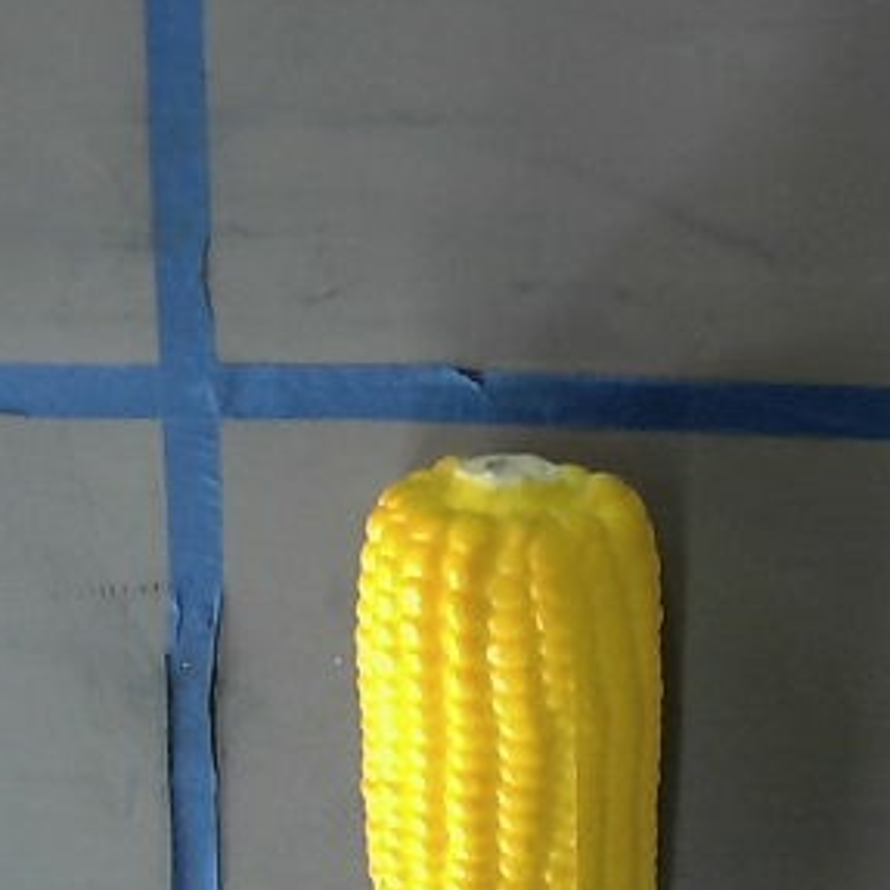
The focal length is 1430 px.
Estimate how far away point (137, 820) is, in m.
0.283
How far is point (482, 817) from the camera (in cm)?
23.1
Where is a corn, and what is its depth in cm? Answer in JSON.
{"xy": [513, 569], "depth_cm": 22.4}
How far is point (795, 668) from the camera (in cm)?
27.4
